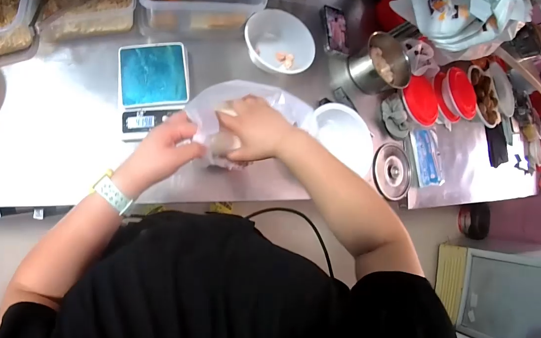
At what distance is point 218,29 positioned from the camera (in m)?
0.66

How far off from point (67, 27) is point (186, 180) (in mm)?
438

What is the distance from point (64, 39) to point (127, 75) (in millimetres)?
193

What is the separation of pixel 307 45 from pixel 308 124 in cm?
29.2

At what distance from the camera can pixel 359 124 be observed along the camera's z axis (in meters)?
0.69

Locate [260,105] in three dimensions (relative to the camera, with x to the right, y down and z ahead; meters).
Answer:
(-0.014, -0.106, 0.507)

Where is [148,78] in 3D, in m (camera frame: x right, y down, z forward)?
(-0.237, -0.188, 0.560)

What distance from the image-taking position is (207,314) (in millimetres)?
216

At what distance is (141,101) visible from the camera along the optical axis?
0.56 meters

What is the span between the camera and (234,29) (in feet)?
2.20

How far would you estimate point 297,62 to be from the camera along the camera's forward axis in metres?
0.71

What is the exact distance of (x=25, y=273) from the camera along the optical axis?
0.866ft

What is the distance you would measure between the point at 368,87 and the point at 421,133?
213 millimetres

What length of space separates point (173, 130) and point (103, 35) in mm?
376

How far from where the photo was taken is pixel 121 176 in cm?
35.0

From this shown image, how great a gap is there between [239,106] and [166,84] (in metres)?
0.19

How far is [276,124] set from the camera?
478mm

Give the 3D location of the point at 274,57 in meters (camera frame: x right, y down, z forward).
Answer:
(0.022, -0.279, 0.730)
